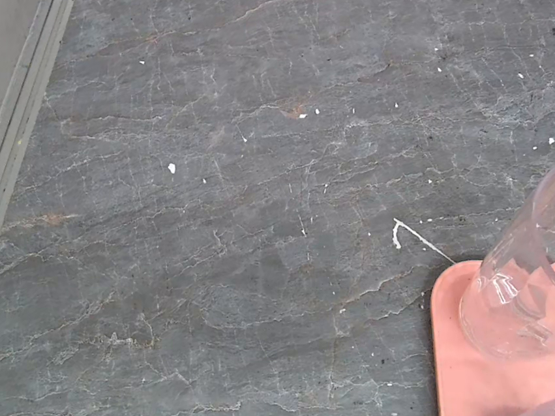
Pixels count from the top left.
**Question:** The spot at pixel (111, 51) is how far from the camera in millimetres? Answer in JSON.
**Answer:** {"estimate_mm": 466}

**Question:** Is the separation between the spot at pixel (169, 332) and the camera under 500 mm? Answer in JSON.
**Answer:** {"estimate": true}

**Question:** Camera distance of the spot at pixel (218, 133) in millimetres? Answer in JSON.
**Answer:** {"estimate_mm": 413}

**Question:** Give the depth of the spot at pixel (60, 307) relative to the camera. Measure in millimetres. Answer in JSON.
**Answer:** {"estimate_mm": 344}

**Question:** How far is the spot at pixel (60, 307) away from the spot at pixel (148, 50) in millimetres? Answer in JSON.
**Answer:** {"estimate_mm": 262}

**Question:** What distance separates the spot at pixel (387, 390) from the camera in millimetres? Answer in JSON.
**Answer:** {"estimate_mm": 307}

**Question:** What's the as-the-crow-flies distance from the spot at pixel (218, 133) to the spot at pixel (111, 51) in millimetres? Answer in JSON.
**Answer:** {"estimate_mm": 158}

